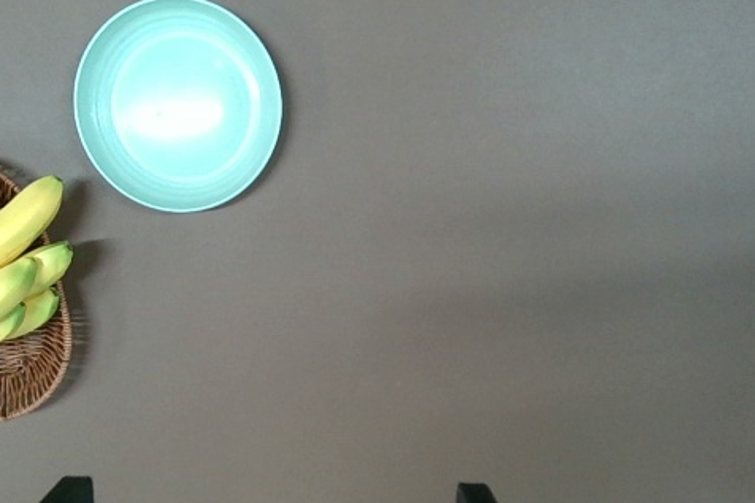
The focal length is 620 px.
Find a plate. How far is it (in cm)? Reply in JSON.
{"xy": [176, 88], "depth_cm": 59.5}
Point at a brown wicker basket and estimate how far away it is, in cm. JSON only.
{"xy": [3, 381], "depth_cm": 65.8}
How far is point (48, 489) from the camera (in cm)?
69.6
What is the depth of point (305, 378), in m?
0.658
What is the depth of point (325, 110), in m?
0.601
